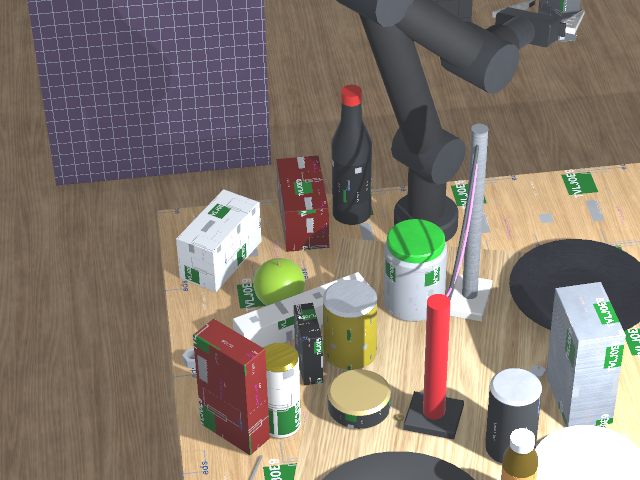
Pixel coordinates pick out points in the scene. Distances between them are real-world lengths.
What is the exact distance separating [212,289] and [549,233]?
519 millimetres

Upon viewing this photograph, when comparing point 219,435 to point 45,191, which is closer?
point 219,435

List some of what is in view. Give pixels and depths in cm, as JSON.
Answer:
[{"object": "jar", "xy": [413, 268], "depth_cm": 228.9}]

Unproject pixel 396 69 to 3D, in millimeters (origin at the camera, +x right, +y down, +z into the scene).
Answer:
(103, -230, 2228)

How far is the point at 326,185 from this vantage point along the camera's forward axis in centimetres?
378.7

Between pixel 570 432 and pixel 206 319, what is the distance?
1.802 feet

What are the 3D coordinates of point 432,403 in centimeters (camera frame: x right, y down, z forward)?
(14.8, 21.6, 218.1)

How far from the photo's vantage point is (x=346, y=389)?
87.30 inches

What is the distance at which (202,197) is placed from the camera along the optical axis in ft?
12.34

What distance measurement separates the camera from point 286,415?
2168mm

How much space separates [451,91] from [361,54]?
0.891 feet

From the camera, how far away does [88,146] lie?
3737 mm

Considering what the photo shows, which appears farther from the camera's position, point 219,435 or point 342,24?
point 342,24

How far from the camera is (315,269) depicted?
2.45m

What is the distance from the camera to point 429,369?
2.14m

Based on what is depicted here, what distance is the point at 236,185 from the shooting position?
3792 millimetres

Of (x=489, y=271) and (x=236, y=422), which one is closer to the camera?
(x=236, y=422)

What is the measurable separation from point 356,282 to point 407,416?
0.651 ft
